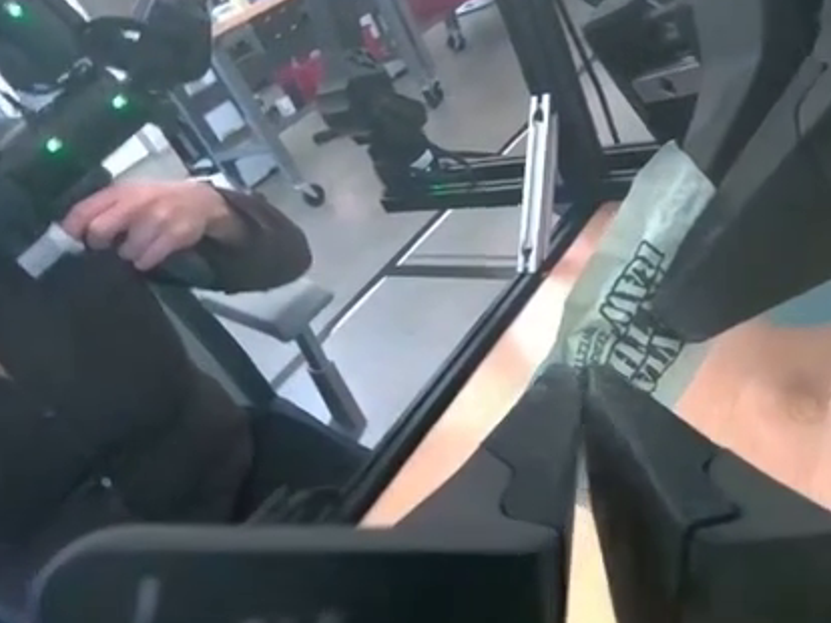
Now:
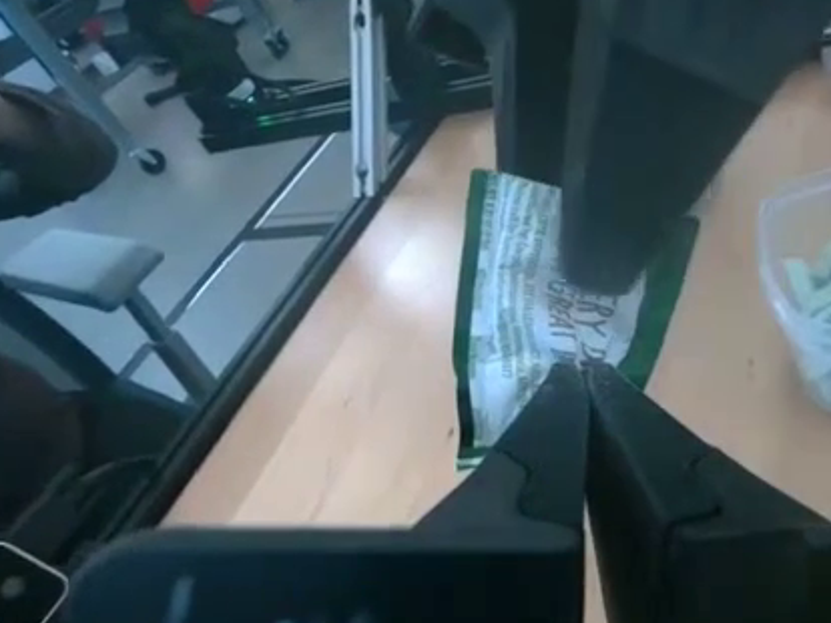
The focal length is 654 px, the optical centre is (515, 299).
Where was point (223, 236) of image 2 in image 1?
[369, 269]
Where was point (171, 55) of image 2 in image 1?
[369, 130]
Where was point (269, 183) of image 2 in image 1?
[416, 223]
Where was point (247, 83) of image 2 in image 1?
[427, 154]
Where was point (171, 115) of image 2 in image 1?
[335, 153]
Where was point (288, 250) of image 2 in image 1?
[426, 289]
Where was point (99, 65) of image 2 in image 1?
[280, 107]
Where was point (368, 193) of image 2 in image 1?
[530, 270]
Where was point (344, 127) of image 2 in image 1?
[511, 203]
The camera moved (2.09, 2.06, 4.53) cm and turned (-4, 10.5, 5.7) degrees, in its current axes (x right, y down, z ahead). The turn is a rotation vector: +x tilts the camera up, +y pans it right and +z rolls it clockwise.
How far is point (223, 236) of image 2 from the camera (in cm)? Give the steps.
Match in image 1: (369, 269)
Lens distortion: small
Without the rotation = (369, 269) rotated by (4, -10.5, -5.7) degrees = (230, 242)
Shift in x = 230 − 223 = 7 px, too small to triangulate
Depth by eye ≈ 275.5 cm
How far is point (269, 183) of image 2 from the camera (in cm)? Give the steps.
Match in image 1: (416, 223)
Lens distortion: small
Without the rotation = (416, 223) rotated by (4, -10.5, -5.7) degrees = (277, 189)
Shift in x = 277 − 269 = 8 px, too small to triangulate
Depth by eye ≈ 300.3 cm
